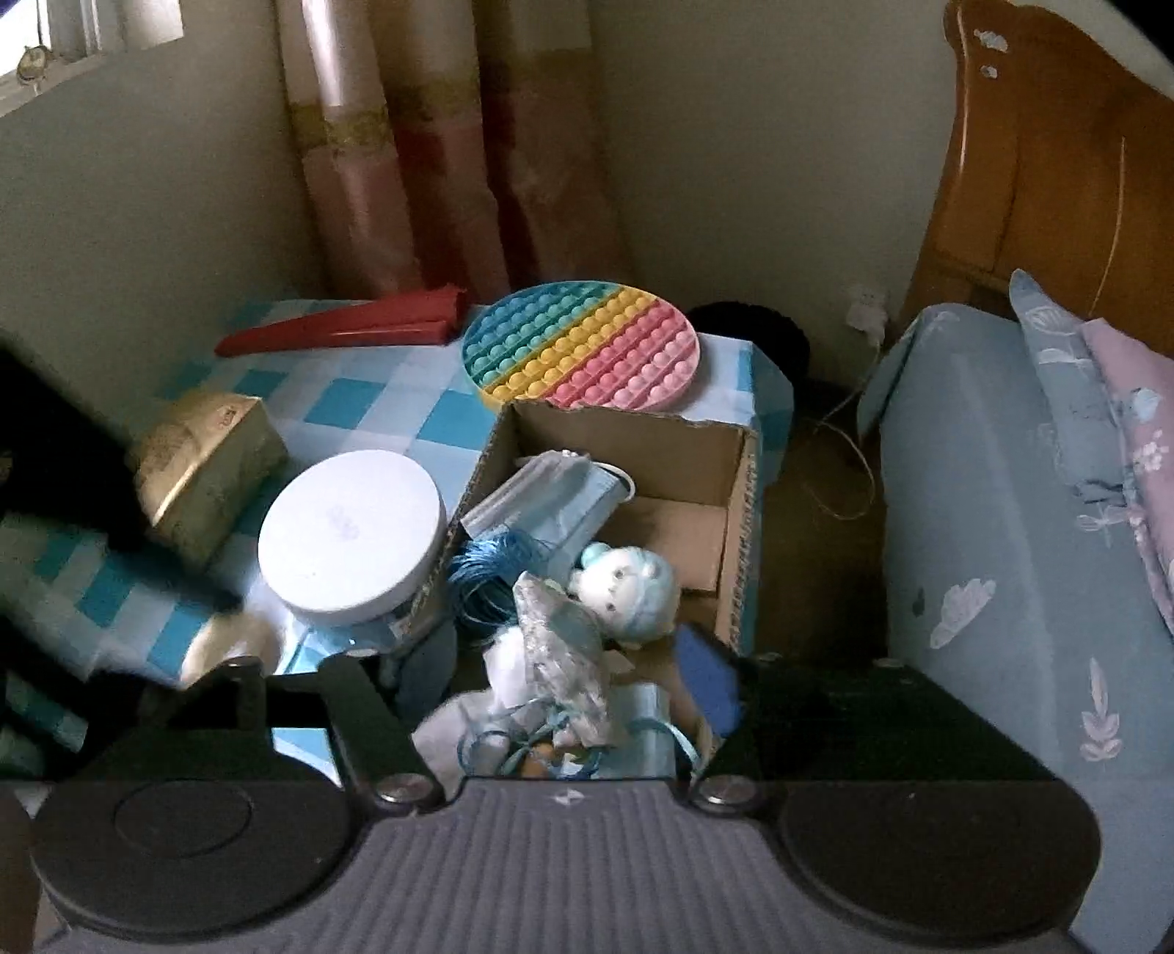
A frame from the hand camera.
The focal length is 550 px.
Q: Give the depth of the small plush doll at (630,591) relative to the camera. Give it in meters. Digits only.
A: 0.240
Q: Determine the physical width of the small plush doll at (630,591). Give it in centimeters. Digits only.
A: 5.3
